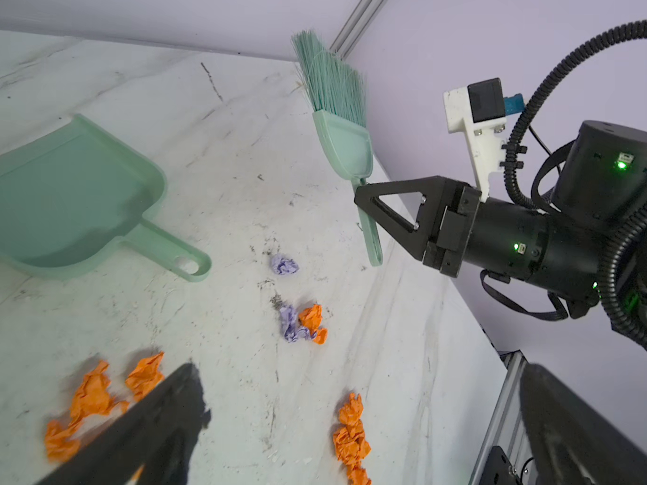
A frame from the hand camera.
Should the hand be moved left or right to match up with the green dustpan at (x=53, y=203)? left
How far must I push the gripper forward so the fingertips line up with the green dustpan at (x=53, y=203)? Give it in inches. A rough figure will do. 8 in
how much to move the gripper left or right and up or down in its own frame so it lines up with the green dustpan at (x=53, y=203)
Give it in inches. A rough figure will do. left: 11 in, down: 2 in
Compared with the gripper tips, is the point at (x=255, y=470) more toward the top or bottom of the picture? bottom
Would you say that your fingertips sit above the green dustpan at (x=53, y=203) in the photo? no
